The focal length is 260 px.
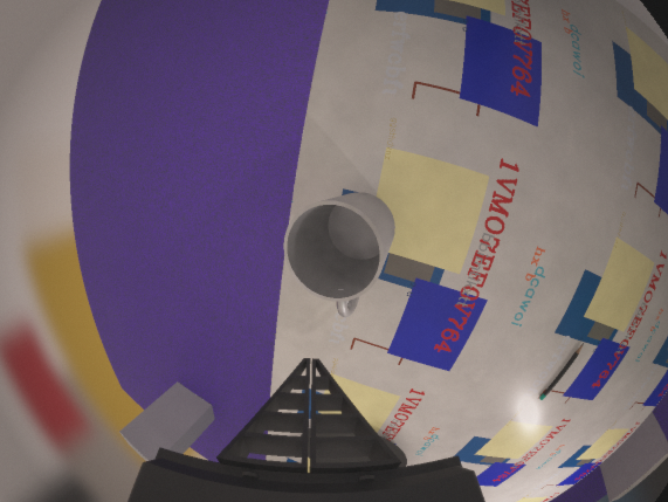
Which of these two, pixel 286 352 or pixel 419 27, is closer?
pixel 419 27

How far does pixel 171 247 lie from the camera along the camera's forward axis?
1.62m

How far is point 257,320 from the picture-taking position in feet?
4.99

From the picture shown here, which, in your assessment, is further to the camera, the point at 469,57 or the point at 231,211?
the point at 231,211

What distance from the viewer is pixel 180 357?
6.639ft

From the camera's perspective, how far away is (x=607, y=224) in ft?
0.63

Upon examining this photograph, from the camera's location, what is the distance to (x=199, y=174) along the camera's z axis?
136.5 centimetres

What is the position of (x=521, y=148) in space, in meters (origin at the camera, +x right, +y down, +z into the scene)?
(0.207, -0.114, 0.217)

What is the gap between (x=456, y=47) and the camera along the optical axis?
0.672 ft

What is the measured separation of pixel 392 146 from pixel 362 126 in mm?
41

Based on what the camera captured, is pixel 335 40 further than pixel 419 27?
Yes

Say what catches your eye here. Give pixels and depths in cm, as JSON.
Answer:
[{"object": "pencil", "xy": [562, 373], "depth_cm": 24.9}, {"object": "mug", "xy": [339, 247], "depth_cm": 31.1}]

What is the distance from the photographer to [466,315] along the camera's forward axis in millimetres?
288

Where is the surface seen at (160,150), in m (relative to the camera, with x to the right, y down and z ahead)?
(-1.191, -0.720, 1.418)

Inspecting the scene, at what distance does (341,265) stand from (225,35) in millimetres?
1645

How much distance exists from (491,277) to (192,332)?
7.056ft

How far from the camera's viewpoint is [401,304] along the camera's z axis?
0.31 m

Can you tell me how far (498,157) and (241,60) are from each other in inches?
56.96
